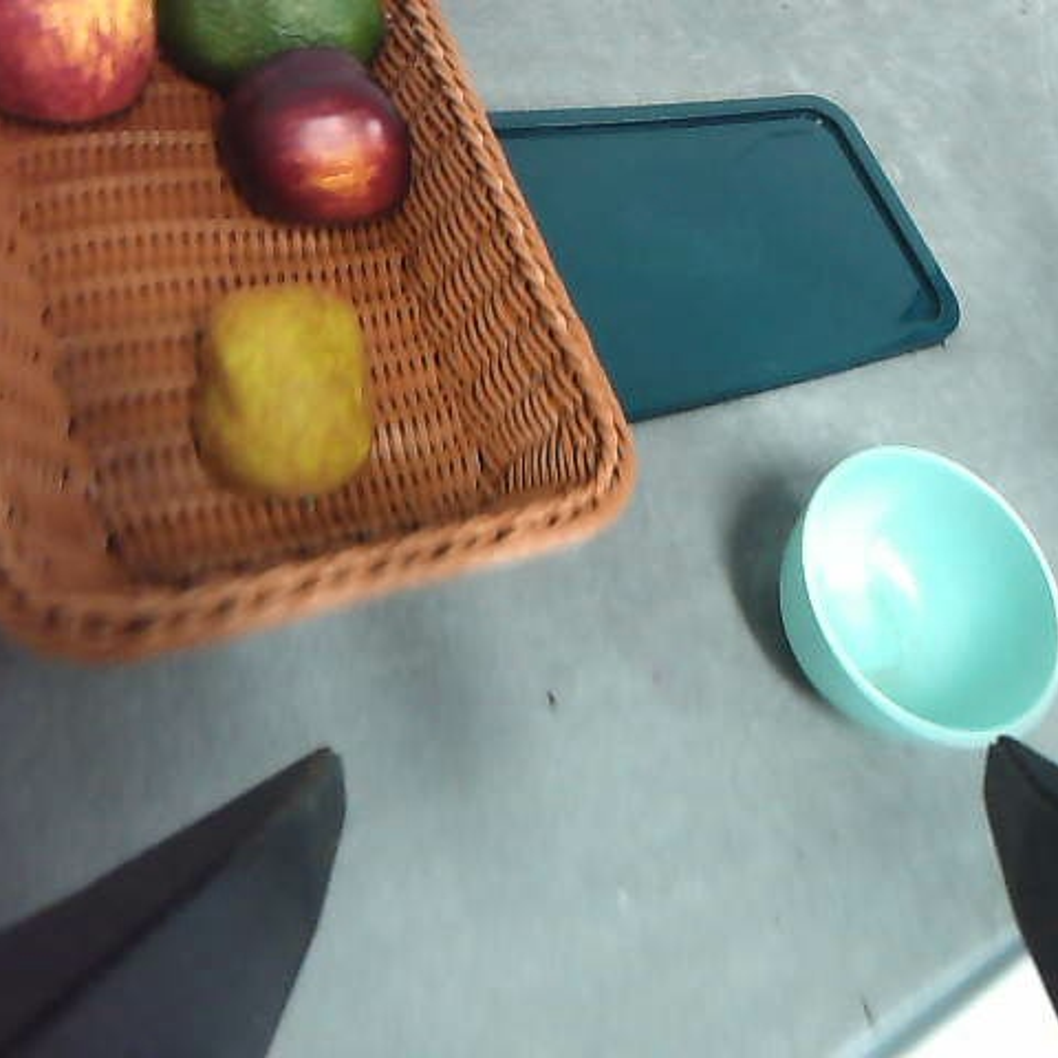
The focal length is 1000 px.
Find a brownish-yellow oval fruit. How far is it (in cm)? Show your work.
Pixel: (283, 391)
Edges: (284, 287), (284, 494)
Size in the image = 494 - 287 = 207 px
Actual size ≈ 6.7 cm
Distance = focal length * actual size / size in the image = 1000 * 6.7 / 207 = 32.4 cm
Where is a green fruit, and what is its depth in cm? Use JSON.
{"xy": [214, 38], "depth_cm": 37.1}
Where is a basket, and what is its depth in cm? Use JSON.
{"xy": [102, 236], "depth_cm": 35.7}
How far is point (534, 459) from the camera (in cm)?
36.5
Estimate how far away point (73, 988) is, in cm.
7.5
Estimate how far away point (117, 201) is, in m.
0.366
